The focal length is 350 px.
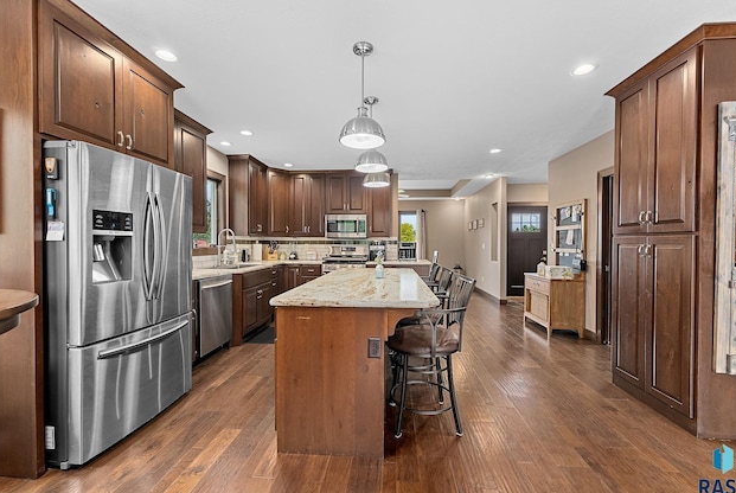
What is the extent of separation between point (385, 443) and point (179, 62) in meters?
2.96

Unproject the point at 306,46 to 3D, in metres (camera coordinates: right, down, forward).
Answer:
(-0.41, -1.32, 2.34)

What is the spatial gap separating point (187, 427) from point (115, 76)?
92.0 inches

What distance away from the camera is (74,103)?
200 cm

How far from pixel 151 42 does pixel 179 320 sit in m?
1.92

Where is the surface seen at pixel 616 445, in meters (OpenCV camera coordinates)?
(1.50, 1.20, 2.13)

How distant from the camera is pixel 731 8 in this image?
1963mm

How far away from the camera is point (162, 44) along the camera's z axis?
2355 mm

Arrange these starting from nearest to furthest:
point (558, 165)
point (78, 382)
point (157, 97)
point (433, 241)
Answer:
1. point (78, 382)
2. point (157, 97)
3. point (558, 165)
4. point (433, 241)

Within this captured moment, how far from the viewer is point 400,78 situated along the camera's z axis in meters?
2.76

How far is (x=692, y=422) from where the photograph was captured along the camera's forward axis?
7.34ft

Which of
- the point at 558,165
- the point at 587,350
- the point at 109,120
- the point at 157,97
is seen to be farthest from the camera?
the point at 558,165

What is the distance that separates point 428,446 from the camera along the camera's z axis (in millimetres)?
2123

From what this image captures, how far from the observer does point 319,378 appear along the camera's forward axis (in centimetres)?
202

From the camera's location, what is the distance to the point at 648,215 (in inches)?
102

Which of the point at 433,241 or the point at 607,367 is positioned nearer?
the point at 607,367

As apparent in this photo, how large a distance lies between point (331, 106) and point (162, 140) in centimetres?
146

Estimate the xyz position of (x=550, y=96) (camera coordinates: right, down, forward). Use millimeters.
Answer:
(1605, -1318, 3082)

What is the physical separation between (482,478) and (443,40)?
255cm

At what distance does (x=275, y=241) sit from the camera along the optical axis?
6423mm

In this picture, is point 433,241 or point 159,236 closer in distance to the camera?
point 159,236

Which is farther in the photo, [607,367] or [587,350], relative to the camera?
[587,350]

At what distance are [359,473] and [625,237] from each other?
268cm
